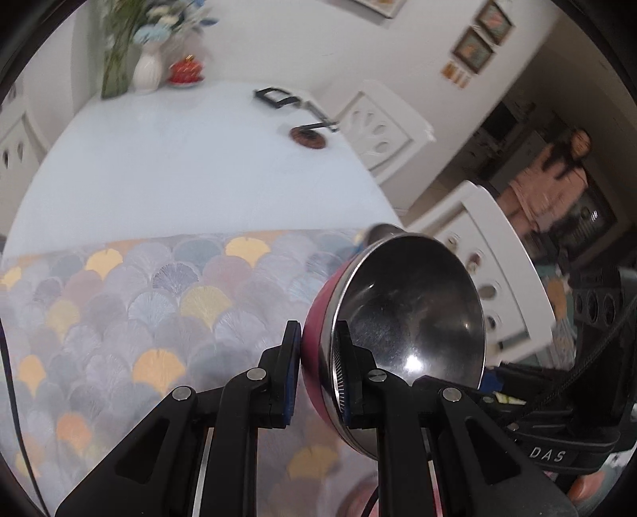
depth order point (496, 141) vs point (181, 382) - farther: point (496, 141)
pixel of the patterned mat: (139, 302)
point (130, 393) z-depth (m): 0.167
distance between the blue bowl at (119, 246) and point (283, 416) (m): No blue bowl in this image.
